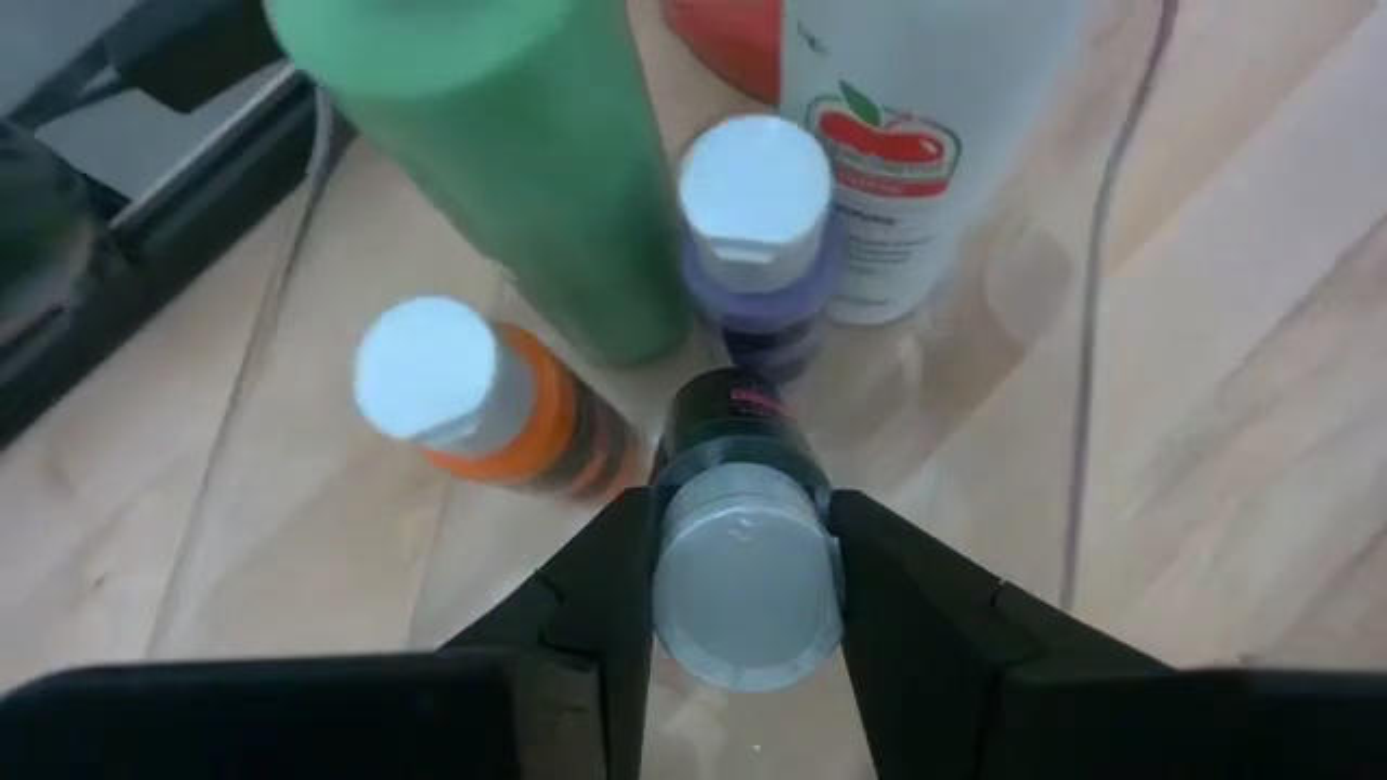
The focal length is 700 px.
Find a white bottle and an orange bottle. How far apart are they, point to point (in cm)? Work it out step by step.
White bottle: pixel (922, 76), depth ≈ 10.4 cm
Orange bottle: pixel (469, 391), depth ≈ 12.2 cm
Gap in the image plane ≈ 8.7 cm
Depth gap = 12.2 − 10.4 = 1.8 cm
Distance = √(gap in the image plane² + depth gap²) = √(8.7² + 1.8²) = 8.9 cm
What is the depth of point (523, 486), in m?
0.16
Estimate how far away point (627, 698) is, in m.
0.07
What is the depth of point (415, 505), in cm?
22.5
